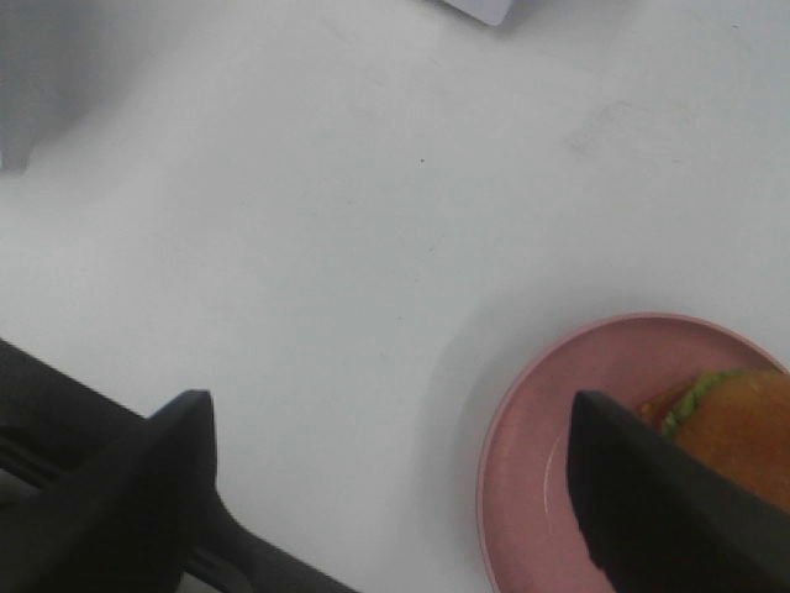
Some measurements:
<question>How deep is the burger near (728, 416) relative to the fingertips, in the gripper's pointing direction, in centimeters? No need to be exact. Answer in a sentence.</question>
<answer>The remaining forward travel before the fingers are even with the burger near (728, 416) is 13 centimeters.</answer>
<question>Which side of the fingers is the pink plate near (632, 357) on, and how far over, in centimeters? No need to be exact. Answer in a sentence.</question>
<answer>Centering the tool tip on the pink plate near (632, 357) calls for a sideways translation of 14 centimeters right.</answer>
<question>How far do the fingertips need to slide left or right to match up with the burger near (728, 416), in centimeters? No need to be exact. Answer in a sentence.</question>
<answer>Centering the tool tip on the burger near (728, 416) calls for a sideways translation of 15 centimeters right.</answer>
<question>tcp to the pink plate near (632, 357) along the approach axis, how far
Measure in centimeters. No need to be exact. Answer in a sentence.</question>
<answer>The remaining forward travel before the fingers are even with the pink plate near (632, 357) is 22 centimeters.</answer>
